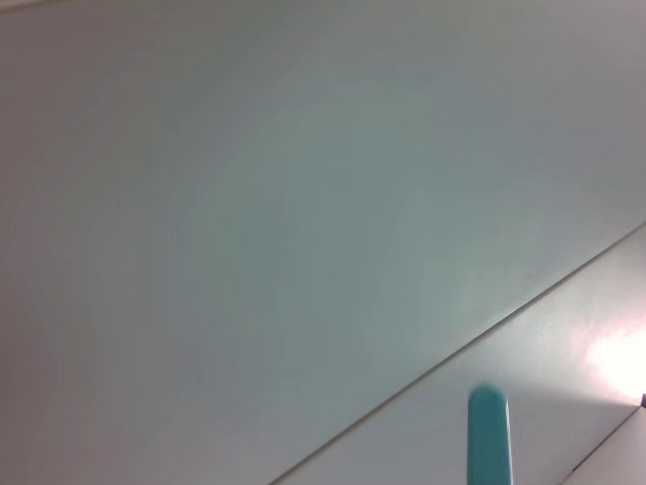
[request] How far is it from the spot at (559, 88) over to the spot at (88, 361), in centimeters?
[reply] 48.7
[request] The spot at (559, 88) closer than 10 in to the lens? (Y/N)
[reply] N
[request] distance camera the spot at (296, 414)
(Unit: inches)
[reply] 21.7
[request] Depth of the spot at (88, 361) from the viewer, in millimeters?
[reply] 414
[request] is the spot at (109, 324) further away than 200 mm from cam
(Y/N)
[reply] Y
